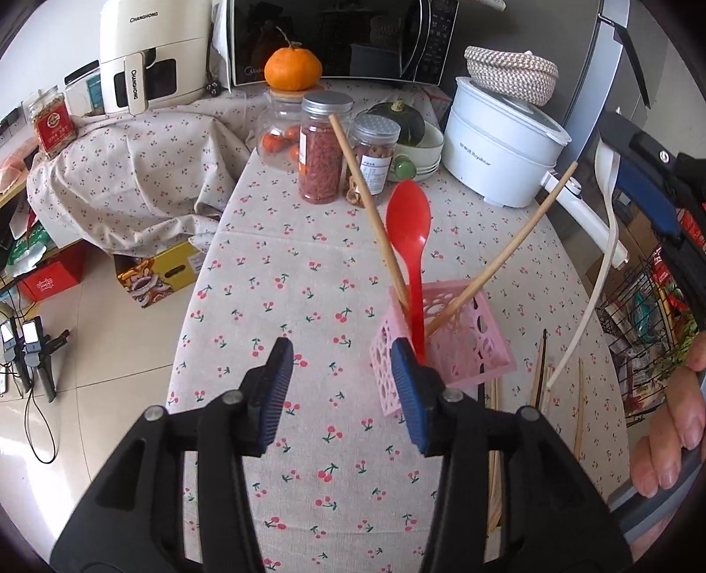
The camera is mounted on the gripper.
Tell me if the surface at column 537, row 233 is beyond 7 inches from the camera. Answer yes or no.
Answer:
Yes
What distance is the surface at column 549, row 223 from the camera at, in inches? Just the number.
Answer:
16.7
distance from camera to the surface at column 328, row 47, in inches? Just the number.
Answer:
14.1
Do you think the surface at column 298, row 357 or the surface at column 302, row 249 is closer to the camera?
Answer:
surface at column 298, row 357
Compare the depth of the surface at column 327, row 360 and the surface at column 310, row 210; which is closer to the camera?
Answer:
surface at column 327, row 360
